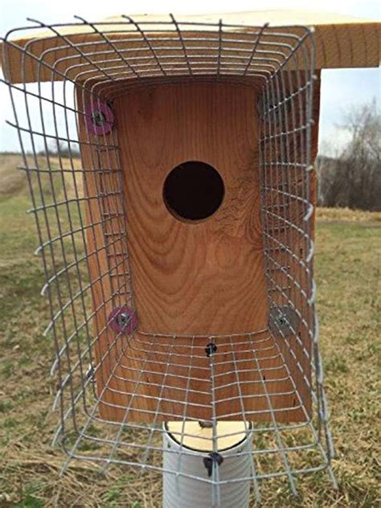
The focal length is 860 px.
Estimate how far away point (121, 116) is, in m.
0.499
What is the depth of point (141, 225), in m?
0.511
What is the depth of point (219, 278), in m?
0.513
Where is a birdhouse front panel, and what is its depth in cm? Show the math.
Location: (201, 247)
Endpoints: (198, 81), (203, 419)
Size in the image = √((203 − 198)² + (419 − 81)²) = 338 px
Actual size ≈ 20.0 cm
Depth = focal length × actual size / size in the image = 860 × 20.0 / 338 = 50.9 cm
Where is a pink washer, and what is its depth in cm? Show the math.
Location: (99, 118)
Endpoints: (95, 101), (101, 135)
Size in the image = √((101 − 95)² + (135 − 101)²) = 35 px
Actual size ≈ 2.0 cm
Depth = focal length × actual size / size in the image = 860 × 2.0 / 35 = 49.1 cm
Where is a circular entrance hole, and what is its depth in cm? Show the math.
Location: (193, 190)
Endpoints: (166, 206), (220, 175)
Size in the image = √((220 − 166)² + (206 − 175)²) = 62 px
Actual size ≈ 4.2 cm
Depth = focal length × actual size / size in the image = 860 × 4.2 / 62 = 58.3 cm
